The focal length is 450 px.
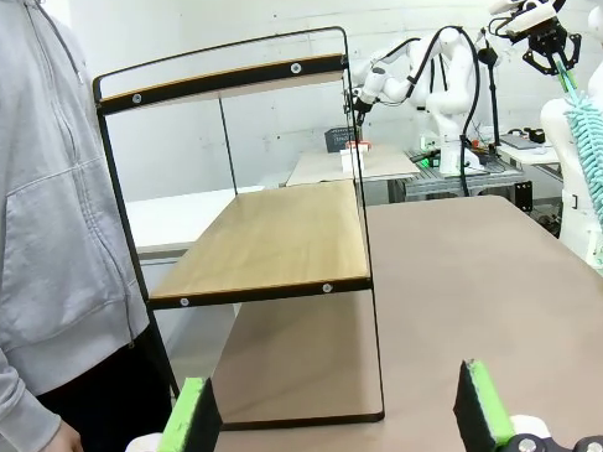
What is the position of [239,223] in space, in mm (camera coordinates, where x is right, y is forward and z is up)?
(-79, 569, 3)

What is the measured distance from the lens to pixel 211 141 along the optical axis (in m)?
3.64

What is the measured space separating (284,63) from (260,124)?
341.2 cm

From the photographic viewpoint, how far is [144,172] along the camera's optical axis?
2.47 meters

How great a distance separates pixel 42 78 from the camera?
51.9 cm

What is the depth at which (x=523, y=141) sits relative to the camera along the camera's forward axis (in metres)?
2.28

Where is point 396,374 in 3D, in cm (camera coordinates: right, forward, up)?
(10.9, 48.5, -16.8)

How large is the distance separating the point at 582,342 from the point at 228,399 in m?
0.43

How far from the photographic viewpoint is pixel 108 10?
2.12 metres

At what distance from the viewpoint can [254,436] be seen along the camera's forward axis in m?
0.41

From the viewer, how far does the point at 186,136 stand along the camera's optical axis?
3.27 meters

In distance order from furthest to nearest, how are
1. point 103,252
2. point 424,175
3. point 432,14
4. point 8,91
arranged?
point 432,14
point 424,175
point 103,252
point 8,91

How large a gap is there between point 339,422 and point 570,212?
0.82 meters

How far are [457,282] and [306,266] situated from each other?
0.37m

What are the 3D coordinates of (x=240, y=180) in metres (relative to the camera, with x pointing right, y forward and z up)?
(-0.510, 3.757, 0.388)

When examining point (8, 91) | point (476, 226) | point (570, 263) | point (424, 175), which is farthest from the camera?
point (424, 175)

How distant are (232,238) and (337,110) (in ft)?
10.61

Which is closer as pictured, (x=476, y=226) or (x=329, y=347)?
(x=329, y=347)

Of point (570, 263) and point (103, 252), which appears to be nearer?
point (103, 252)

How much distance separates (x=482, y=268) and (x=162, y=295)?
540 millimetres

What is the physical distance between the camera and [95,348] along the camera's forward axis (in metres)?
0.56

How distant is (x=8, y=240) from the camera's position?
458 millimetres
